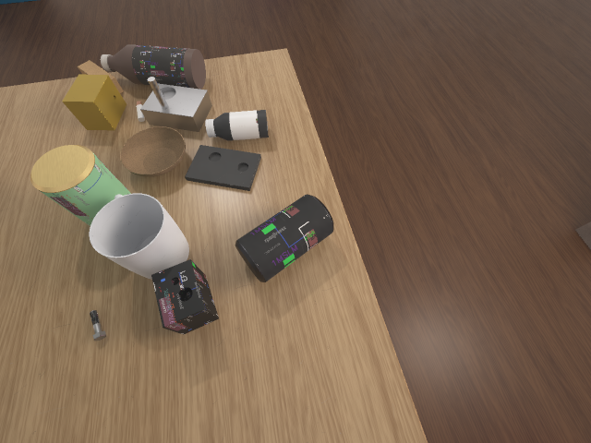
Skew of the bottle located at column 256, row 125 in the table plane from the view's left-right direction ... 6 deg
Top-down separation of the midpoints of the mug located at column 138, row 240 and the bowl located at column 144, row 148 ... 17.5cm
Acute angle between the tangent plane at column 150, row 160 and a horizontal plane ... 1 deg
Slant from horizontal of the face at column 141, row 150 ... 36 deg
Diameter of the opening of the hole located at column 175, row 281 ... 0.9cm
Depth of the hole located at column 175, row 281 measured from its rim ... 0.8cm
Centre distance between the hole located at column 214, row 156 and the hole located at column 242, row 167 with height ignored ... 5.4cm
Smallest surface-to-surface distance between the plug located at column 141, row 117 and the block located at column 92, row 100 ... 2.4cm
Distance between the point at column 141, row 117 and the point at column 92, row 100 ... 7.6cm
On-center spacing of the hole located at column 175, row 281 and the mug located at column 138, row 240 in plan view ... 7.9cm
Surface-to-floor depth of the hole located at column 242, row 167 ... 0.6cm
